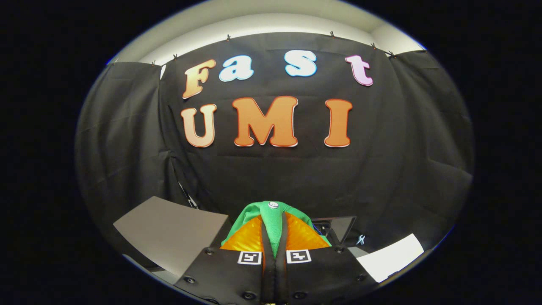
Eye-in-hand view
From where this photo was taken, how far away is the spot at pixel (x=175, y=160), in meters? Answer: 0.996 meters
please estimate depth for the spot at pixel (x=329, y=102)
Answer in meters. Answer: 0.716 meters
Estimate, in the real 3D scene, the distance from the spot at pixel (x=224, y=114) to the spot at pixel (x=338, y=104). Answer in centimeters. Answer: 71.6 centimeters
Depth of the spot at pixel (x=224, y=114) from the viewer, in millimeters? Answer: 807 millimeters
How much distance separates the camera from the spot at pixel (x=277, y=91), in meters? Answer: 0.735 meters
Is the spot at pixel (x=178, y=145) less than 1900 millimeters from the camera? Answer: yes
